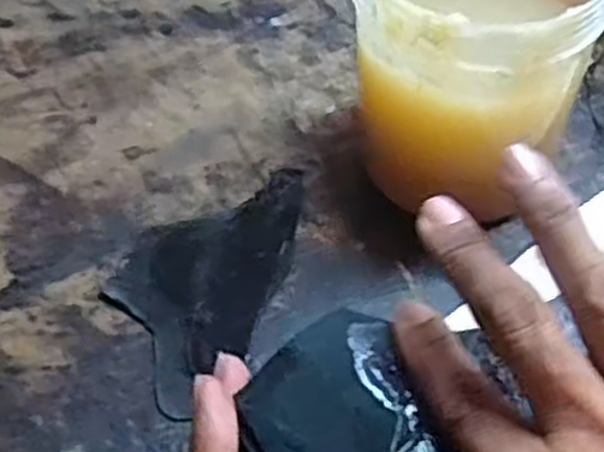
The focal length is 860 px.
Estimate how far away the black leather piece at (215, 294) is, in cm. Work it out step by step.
Opposite edges: (300, 170), (165, 417)
Actual size: about 14.2 cm
Apparent size = sqrt((300 - 165)^2 + (417 - 170)^2) = 281 px
Distance = focal length * actual size / apparent size = 860 * 14.2 / 281 = 43.5 cm
